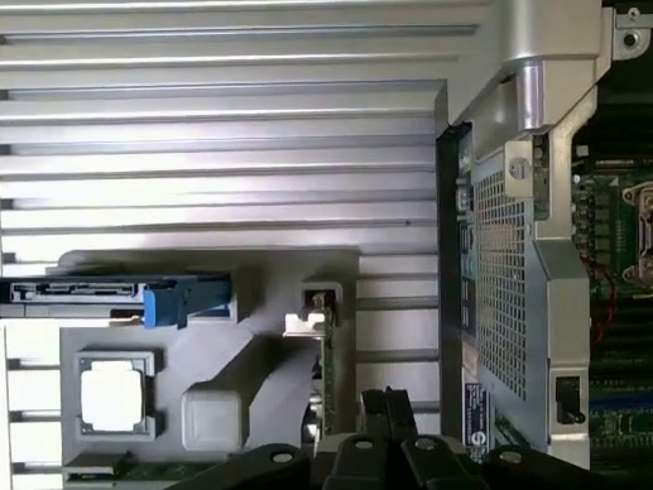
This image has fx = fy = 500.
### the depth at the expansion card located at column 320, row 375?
29.3 cm

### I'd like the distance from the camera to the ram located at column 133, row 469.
35.6 cm

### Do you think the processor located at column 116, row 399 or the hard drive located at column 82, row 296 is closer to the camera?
the hard drive

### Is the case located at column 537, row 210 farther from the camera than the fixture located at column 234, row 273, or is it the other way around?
the fixture

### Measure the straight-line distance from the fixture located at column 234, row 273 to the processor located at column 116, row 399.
12.7 cm

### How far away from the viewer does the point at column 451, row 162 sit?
34.5 cm

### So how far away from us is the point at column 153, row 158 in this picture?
37.3 cm

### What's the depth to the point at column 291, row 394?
35.8 cm

